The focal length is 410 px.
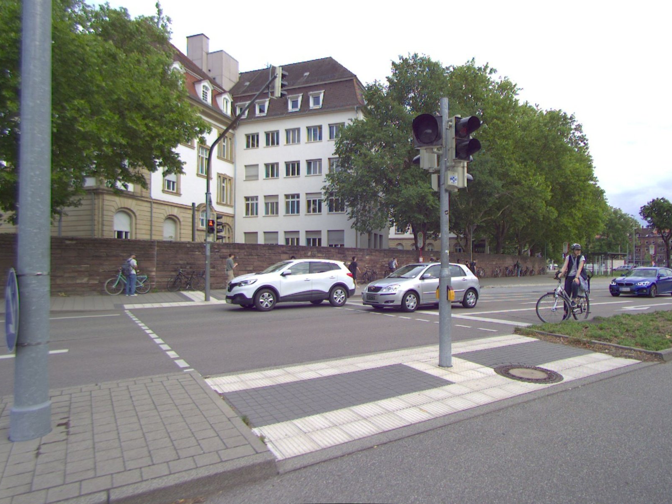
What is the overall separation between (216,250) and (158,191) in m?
16.2

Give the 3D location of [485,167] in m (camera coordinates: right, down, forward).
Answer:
(10.09, -5.47, 27.70)

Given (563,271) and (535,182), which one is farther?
(535,182)

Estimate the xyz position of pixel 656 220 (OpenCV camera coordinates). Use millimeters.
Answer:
(47774, -4461, 60199)

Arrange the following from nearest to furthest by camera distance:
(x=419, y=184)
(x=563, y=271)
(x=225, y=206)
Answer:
1. (x=563, y=271)
2. (x=419, y=184)
3. (x=225, y=206)

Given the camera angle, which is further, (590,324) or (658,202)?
(658,202)

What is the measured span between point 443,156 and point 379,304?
817 centimetres

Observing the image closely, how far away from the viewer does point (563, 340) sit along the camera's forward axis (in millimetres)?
6853

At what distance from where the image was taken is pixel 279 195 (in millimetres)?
40780

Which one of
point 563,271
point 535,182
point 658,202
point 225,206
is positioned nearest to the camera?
point 563,271

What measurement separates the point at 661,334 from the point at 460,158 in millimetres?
4895

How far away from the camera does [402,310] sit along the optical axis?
38.3ft

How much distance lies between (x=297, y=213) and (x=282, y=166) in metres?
4.86

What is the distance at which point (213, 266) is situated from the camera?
67.9 ft

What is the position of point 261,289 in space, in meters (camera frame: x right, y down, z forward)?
(-2.37, 1.13, 13.20)

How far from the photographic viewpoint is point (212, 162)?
40239mm

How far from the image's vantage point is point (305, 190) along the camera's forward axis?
3993 cm

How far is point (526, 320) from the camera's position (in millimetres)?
9240

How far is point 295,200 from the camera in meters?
43.0

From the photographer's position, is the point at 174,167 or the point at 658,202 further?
the point at 658,202

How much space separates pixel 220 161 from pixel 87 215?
15155 millimetres

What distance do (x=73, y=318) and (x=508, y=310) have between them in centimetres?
1153

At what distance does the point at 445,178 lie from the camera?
5294mm
